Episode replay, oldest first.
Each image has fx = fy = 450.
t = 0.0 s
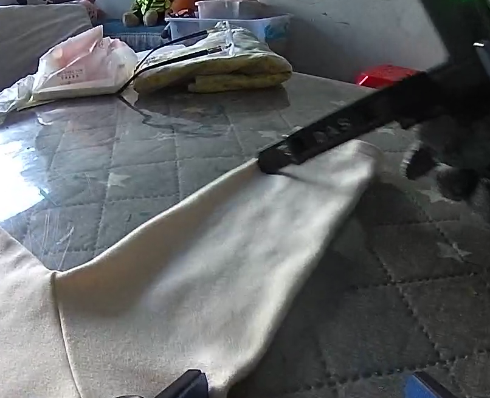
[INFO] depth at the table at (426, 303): 206mm.
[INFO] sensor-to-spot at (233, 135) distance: 395mm.
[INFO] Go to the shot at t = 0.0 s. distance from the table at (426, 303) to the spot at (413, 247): 49mm.
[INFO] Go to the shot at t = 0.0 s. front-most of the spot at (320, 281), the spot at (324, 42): The spot at (320, 281).
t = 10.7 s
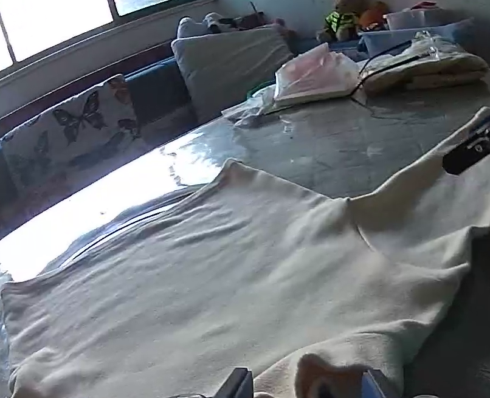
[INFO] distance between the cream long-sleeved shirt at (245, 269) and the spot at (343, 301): 91mm.
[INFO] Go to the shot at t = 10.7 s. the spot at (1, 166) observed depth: 1724mm.
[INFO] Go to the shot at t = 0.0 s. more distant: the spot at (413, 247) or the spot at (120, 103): The spot at (120, 103).
